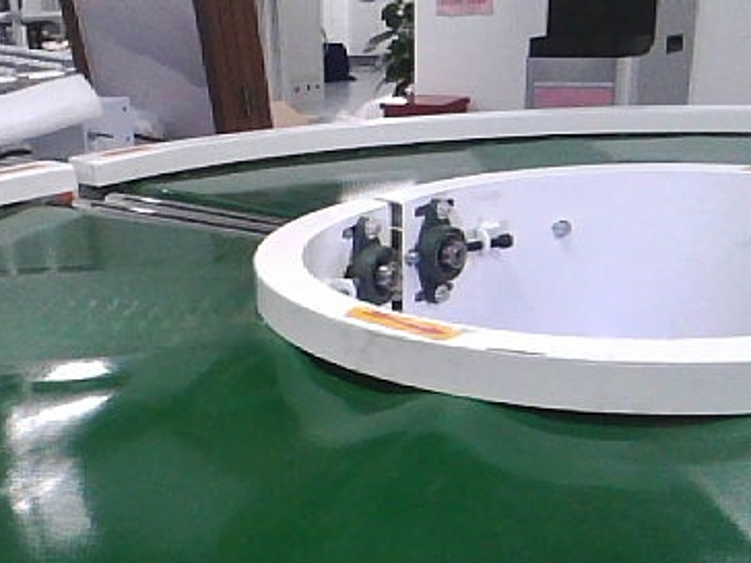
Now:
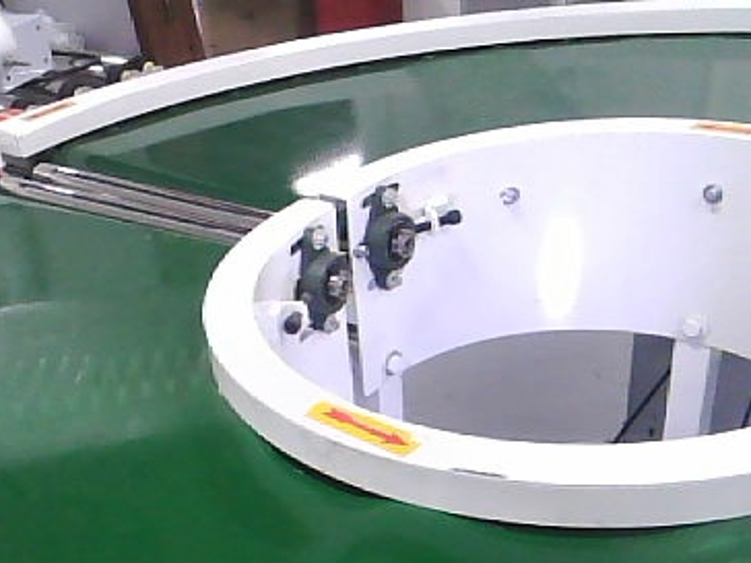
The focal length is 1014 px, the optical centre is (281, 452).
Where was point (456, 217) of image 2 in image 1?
[507, 241]
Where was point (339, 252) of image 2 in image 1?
[390, 247]
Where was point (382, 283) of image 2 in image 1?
[430, 296]
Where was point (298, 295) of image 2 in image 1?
[347, 276]
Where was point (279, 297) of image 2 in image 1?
[329, 273]
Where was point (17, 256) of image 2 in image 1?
[80, 243]
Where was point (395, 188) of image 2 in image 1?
[449, 203]
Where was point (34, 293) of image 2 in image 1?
[92, 266]
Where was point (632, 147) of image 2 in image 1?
[682, 186]
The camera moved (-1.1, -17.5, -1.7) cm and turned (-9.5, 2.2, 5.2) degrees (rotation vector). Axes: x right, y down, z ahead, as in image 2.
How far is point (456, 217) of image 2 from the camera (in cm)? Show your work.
In image 1: (507, 241)
Lens distortion: small
Corrected for the turn = (507, 241) rotated by (9.5, -2.2, -5.2) degrees = (448, 41)
Shift in y = 41 - 217 = -176 px
Pixels from centre = 41 - 452 = -411 px
Depth = (focal length * move down - pixels from centre * move ahead) / shift = (1014 * (-17.5) - (-411) * (-1.7)) / (-176) = (-17745 - 698.7) / (-176) = -18443.7 / (-176) = 104.8 cm
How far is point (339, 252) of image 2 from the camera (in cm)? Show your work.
In image 1: (390, 247)
Lens distortion: small
Corrected for the turn = (390, 247) rotated by (9.5, -2.2, -5.2) degrees = (327, 57)
Shift in y = 57 - 252 = -195 px
Pixels from centre = 57 - 452 = -395 px
Depth = (focal length * move down - pixels from centre * move ahead) / shift = (1014 * (-17.5) - (-395) * (-1.7)) / (-195) = (-17745 - 671.5) / (-195) = -18416.5 / (-195) = 94.4 cm
